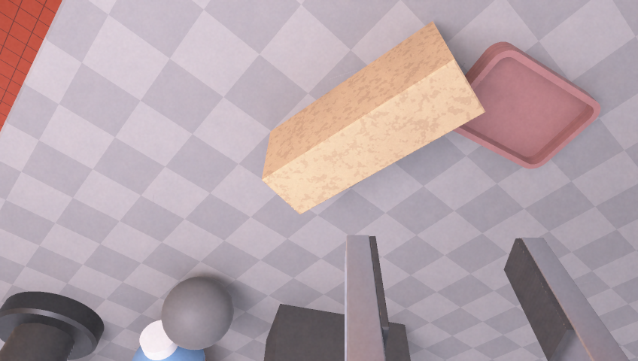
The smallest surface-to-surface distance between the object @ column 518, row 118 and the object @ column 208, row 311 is 21.3 cm.
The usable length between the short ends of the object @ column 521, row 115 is 7.0 cm.
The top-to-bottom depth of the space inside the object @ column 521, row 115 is 0.8 cm.
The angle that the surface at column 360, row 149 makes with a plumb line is 90 degrees.
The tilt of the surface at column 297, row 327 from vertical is 0 degrees.
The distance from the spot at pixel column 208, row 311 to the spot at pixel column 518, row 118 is 25.3 cm.
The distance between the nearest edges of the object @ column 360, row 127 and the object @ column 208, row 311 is 13.0 cm.
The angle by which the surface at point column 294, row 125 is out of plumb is 0 degrees.
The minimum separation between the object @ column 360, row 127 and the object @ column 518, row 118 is 0.5 cm.
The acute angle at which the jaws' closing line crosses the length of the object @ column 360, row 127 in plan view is 38 degrees.
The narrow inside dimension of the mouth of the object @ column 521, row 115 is 4.6 cm.
